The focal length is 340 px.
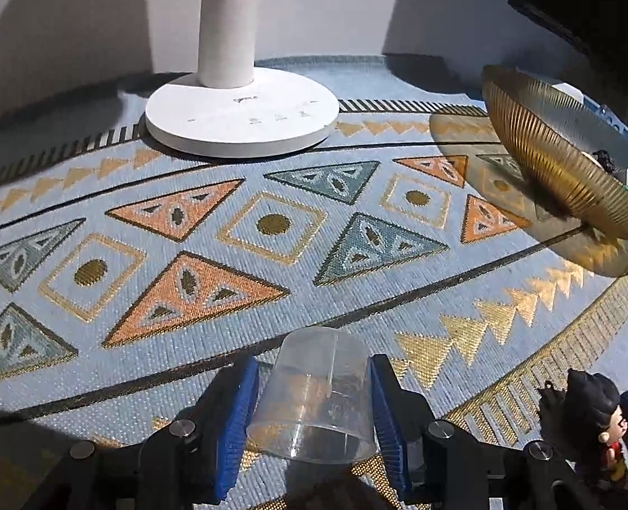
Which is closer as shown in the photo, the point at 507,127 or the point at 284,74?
the point at 507,127

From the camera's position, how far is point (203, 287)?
14.8cm

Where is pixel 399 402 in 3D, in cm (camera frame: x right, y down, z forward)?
(2.4, 4.0, 8.6)

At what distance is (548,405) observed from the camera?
0.128 metres

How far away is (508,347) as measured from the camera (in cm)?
14.8

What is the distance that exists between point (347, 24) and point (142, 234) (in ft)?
1.069

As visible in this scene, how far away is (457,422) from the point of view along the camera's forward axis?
120mm

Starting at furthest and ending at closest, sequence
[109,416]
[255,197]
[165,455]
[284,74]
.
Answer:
[284,74] → [255,197] → [109,416] → [165,455]

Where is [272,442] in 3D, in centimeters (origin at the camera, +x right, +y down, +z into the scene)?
(-1.4, 6.5, 10.5)

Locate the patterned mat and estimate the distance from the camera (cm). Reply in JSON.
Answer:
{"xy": [258, 249], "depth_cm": 16.7}

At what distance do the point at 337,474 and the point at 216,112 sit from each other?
0.233m

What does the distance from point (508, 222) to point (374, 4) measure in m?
0.290

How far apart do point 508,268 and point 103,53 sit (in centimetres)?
38.4

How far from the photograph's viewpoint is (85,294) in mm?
134

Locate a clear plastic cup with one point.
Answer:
(316, 400)

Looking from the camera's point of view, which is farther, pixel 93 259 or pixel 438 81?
pixel 438 81

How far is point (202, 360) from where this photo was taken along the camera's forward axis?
0.125 metres

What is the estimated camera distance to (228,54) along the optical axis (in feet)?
0.779

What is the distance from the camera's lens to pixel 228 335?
0.134 meters
